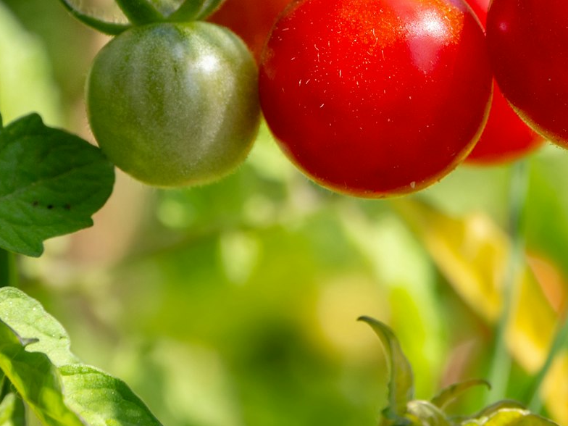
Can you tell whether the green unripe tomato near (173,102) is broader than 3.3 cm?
No
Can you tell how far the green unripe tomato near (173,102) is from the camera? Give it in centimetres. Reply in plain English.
The camera sees the green unripe tomato near (173,102) at a depth of 18.6 cm.
